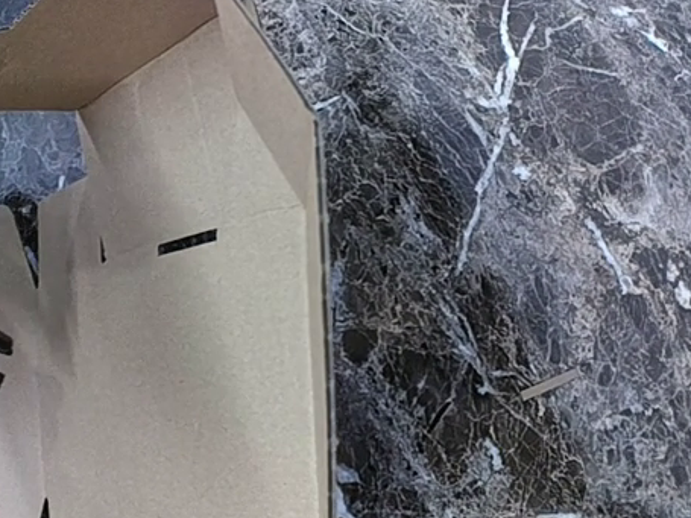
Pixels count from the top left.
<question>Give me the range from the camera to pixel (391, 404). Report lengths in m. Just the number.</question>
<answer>0.226</answer>
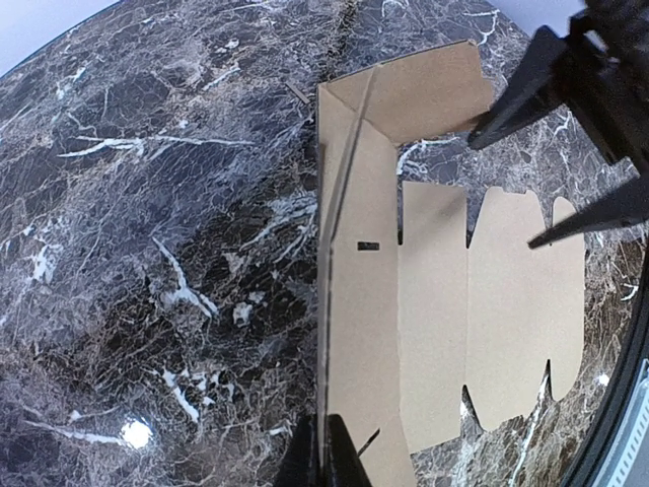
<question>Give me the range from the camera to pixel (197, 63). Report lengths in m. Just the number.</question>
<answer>0.284</answer>
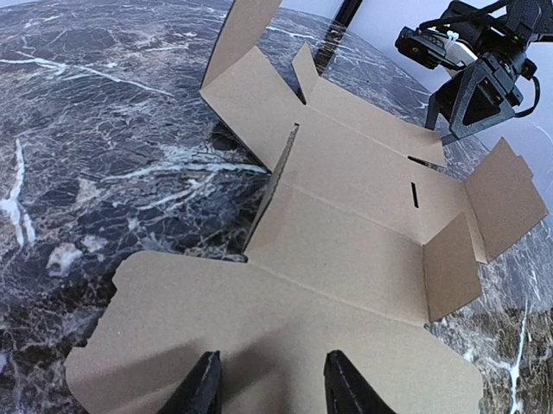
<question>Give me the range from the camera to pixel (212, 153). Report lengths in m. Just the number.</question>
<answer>0.166</answer>
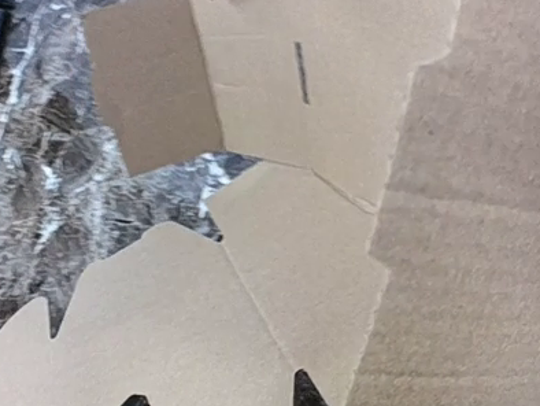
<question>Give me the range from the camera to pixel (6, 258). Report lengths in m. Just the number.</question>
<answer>0.307</answer>
